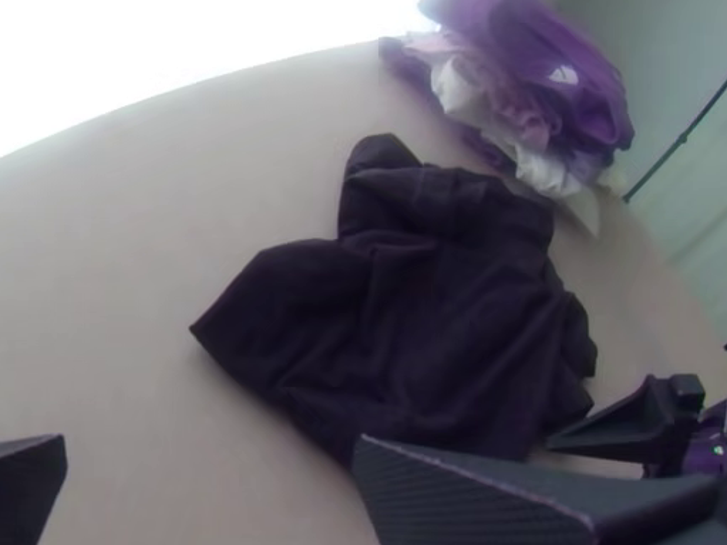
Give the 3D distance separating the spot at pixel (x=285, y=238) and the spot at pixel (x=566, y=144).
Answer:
Roughly 13.8 in.
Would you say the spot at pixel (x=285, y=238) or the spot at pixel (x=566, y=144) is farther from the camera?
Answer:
Looks like the spot at pixel (x=566, y=144).
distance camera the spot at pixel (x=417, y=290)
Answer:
The spot at pixel (x=417, y=290) sits about 13.9 in away.
